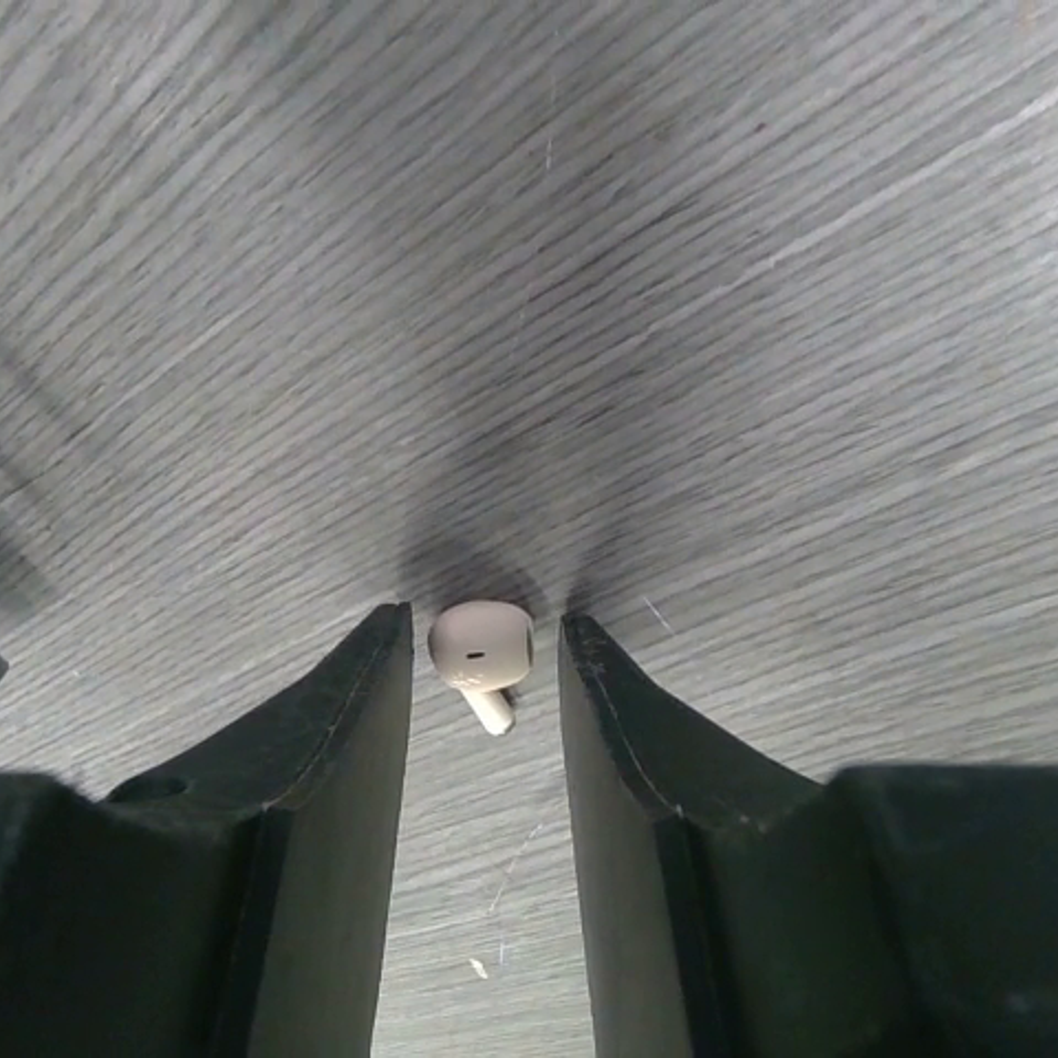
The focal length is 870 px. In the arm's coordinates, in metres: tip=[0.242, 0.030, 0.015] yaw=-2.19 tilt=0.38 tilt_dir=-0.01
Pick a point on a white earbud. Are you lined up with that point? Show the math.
White earbud: pixel (481, 640)
Going straight down, the gripper lands at: (480, 632)
Error right in the picture ≈ 0.001 m
Error up in the picture ≈ 0.002 m
Picture right, in the arm's axes = (cos(yaw), sin(yaw)) = (cos(-2.19), sin(-2.19)) = (-0.580, -0.814)
Picture up, in the arm's axes = (-sin(yaw), cos(yaw)) = (0.814, -0.580)
Move = error right × picture right + error up × picture up = 0.001 × (-0.580, -0.814) + 0.002 × (0.814, -0.580) = (0.001, -0.002) m
Goal = tip + move = (0.242, 0.030) + (0.001, -0.002) = (0.243, 0.028) m
Distance to move = √(0.001² + (-0.002)²) = 0.002 m
Lined up (within 0.02 m)? 0.002 < 0.02, so yes
